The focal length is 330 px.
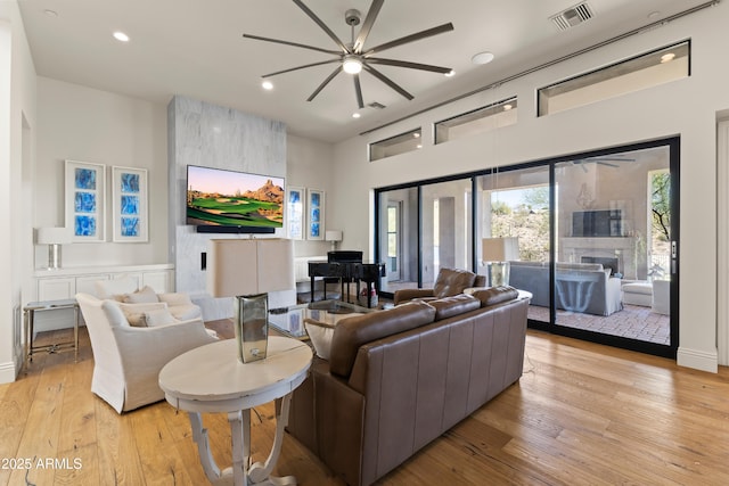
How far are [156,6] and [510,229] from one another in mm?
4931

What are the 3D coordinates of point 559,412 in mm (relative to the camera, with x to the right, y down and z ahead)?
(1453, 1262, 2434)

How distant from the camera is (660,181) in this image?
11.7 ft

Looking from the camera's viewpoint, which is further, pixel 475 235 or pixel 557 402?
pixel 475 235

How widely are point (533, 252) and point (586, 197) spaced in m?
0.95

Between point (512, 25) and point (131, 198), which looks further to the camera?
point (131, 198)

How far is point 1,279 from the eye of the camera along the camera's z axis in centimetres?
295

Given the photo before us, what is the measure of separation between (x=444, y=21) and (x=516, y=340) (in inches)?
124

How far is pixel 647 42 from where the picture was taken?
346cm

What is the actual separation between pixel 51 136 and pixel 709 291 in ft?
26.5

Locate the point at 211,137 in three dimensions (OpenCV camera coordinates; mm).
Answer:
(-2510, -1735, 5359)

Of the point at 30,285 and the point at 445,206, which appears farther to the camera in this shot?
the point at 445,206

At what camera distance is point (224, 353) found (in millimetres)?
1756

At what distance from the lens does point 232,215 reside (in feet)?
18.4

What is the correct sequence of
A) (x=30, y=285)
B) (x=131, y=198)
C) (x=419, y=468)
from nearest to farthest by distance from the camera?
1. (x=419, y=468)
2. (x=30, y=285)
3. (x=131, y=198)

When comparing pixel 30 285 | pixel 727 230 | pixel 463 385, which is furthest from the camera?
pixel 30 285

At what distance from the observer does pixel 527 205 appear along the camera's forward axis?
15.2 feet

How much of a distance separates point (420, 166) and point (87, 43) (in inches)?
186

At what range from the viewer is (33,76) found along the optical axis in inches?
166

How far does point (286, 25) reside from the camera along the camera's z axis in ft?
11.1

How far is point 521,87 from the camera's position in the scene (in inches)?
175

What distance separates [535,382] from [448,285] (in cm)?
156

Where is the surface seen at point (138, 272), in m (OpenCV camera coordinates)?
(-3.37, 0.44, 4.87)
